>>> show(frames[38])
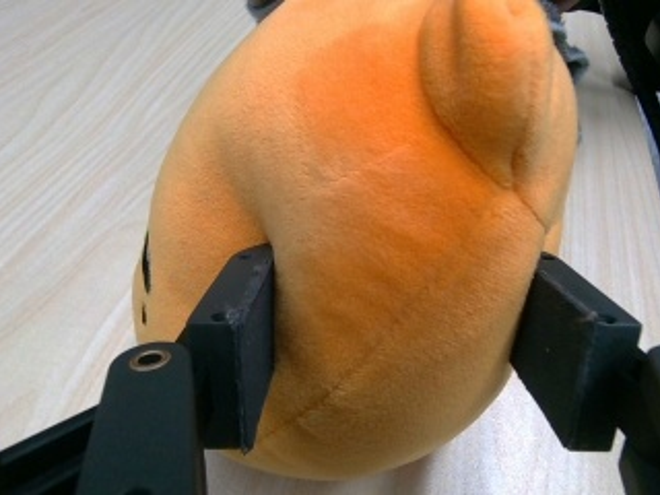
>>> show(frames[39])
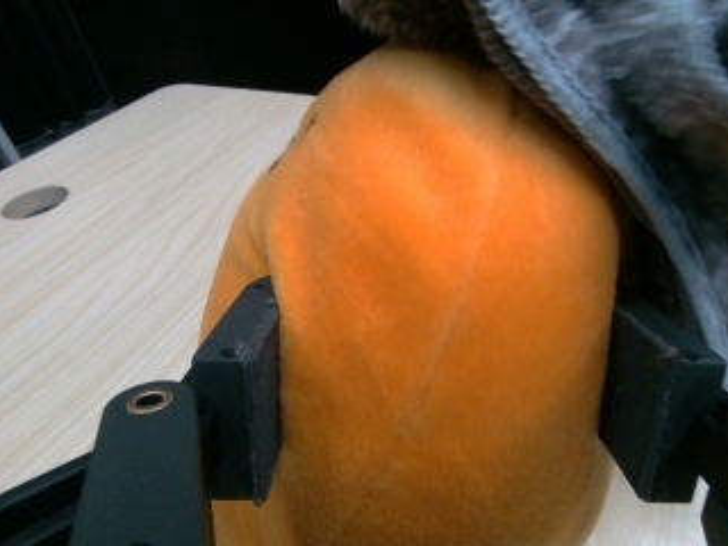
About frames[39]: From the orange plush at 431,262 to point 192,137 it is 456 mm.
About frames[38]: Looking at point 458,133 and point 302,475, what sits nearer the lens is point 458,133.
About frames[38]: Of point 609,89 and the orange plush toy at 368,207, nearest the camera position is the orange plush toy at 368,207.
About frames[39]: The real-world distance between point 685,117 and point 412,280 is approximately 56 mm.
